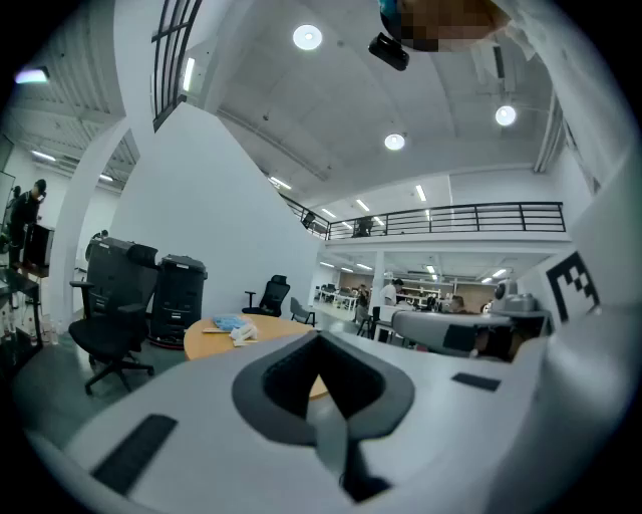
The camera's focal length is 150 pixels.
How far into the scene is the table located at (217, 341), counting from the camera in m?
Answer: Estimated at 0.59 m.
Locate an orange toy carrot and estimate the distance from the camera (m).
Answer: The camera can't see the orange toy carrot from here.
